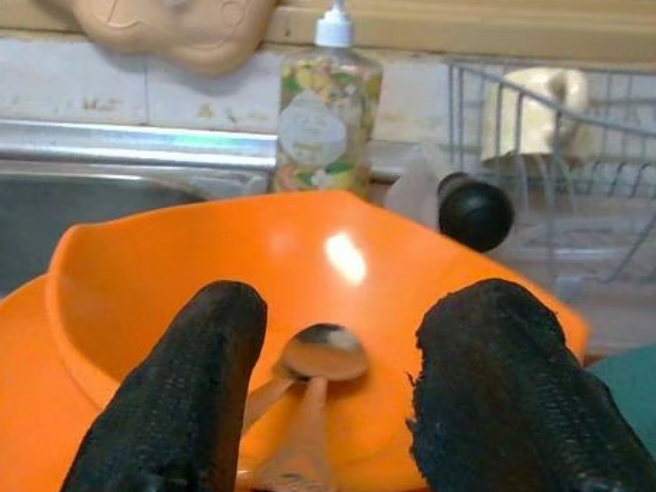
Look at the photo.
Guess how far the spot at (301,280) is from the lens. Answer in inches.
11.7 in.

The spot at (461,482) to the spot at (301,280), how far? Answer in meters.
0.220 m.

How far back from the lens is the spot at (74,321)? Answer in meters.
0.193 m.

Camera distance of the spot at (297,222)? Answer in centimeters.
30.4 cm.

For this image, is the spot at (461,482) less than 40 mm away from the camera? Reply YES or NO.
NO.

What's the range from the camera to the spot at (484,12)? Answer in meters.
0.546 m.

